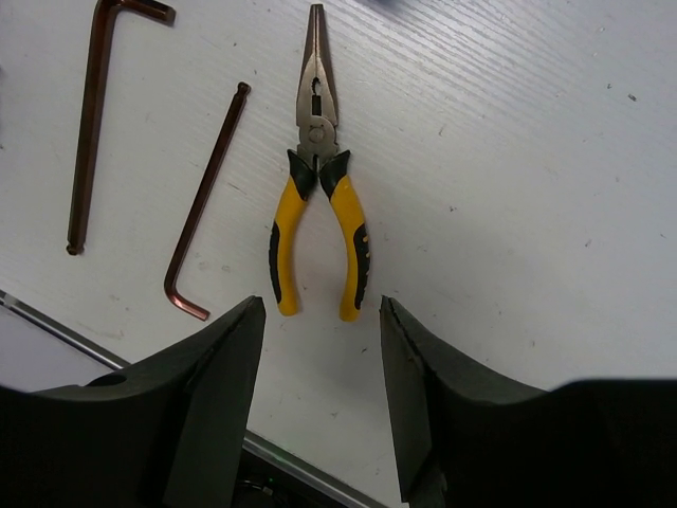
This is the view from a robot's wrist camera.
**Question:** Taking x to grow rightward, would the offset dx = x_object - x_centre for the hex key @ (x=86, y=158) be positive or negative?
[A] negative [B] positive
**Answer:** [A]

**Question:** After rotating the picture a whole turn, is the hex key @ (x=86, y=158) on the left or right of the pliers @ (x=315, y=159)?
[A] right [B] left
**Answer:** [B]

